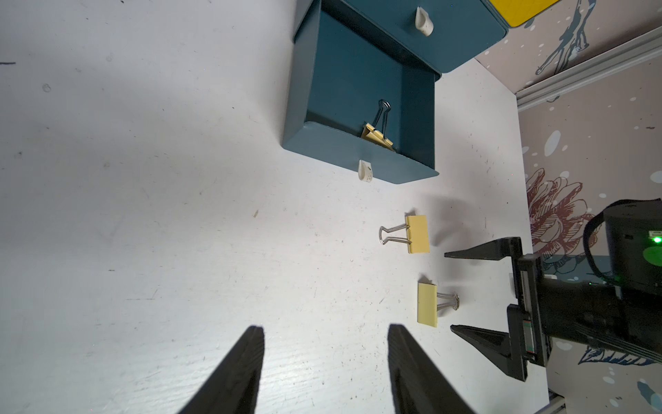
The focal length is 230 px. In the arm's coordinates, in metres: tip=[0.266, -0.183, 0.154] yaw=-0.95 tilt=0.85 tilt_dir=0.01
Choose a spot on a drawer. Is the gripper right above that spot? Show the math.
Drawer: pixel (345, 75)
Spot straight below the gripper: (242, 288)
Gap right in the picture ≈ 0.116 m
Gap up in the picture ≈ 0.249 m
Picture right, in the arm's axes = (cos(yaw), sin(yaw)) = (cos(-0.95), sin(-0.95)) = (0.582, -0.813)
Picture up, in the arm's axes = (-sin(yaw), cos(yaw)) = (0.813, 0.582)
Move = gap right · picture right + gap up · picture up = 0.116 · (0.582, -0.813) + 0.249 · (0.813, 0.582) = (0.270, 0.051) m
Goal = tip + move = (0.266, -0.183) + (0.270, 0.051) = (0.536, -0.132) m
Length of the move = √(0.270² + 0.051²) = 0.275 m
Lined up (within 0.02 m)? 0.275 ≥ 0.02, so no
